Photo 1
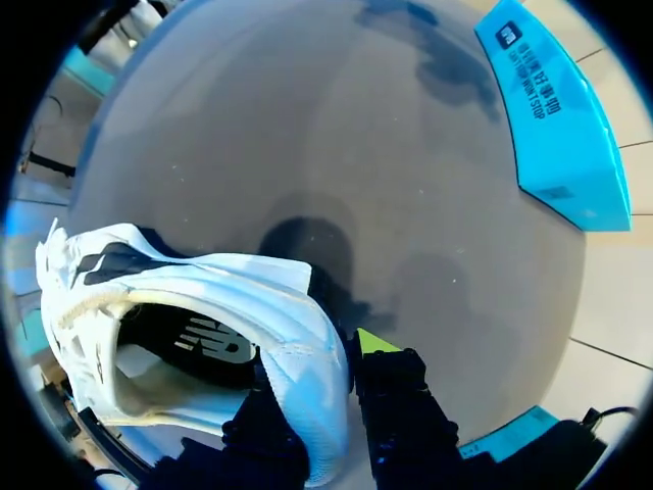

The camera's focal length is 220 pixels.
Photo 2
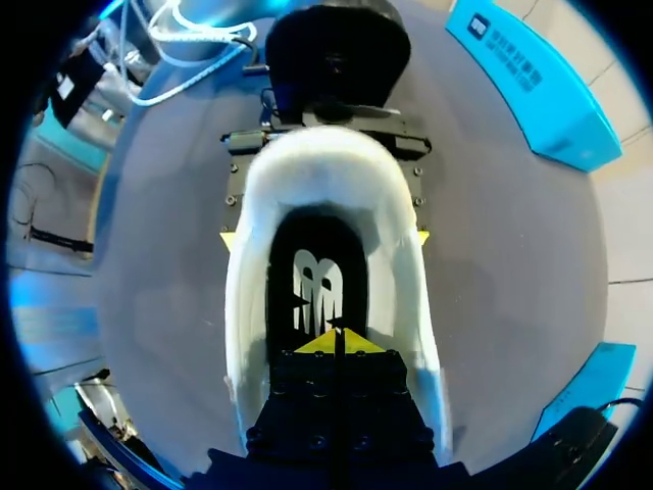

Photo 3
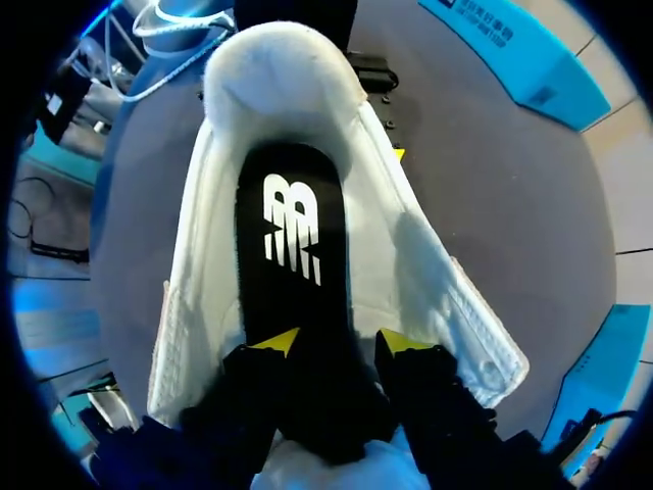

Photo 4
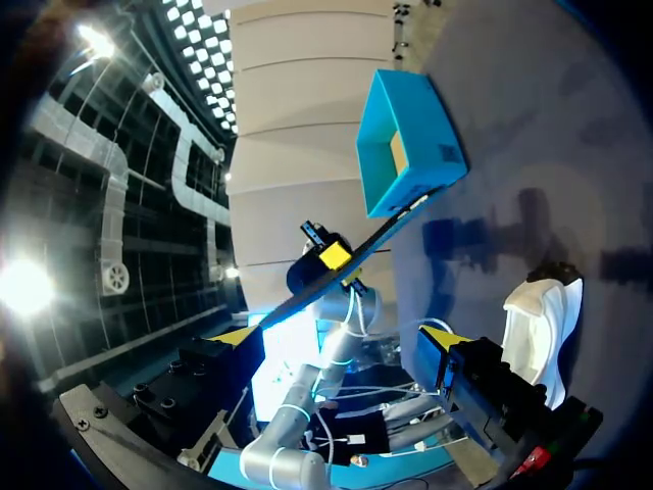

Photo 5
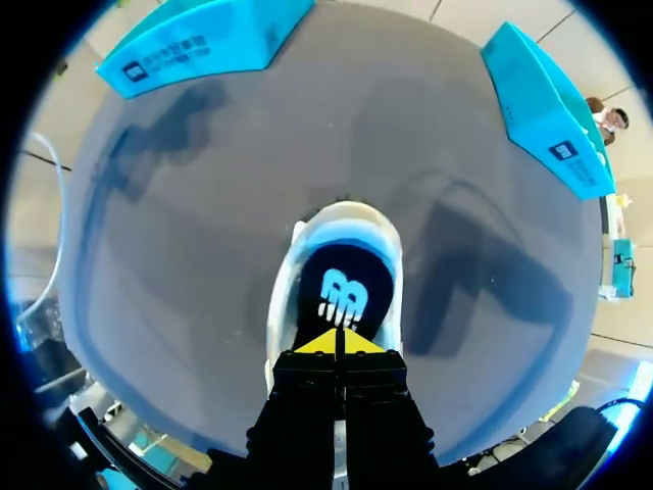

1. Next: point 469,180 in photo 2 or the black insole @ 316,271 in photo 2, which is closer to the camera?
the black insole @ 316,271 in photo 2
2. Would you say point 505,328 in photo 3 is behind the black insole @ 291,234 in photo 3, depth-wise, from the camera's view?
Yes.
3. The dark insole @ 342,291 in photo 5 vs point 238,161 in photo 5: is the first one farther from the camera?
No.
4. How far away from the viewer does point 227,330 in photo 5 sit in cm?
Maybe 20.5 cm.
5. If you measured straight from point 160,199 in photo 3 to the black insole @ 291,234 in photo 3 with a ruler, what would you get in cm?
Approximately 15.7 cm.
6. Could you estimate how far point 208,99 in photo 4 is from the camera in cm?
That's 378.0 cm.
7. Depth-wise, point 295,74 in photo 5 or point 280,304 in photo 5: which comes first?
Going with point 280,304 in photo 5.
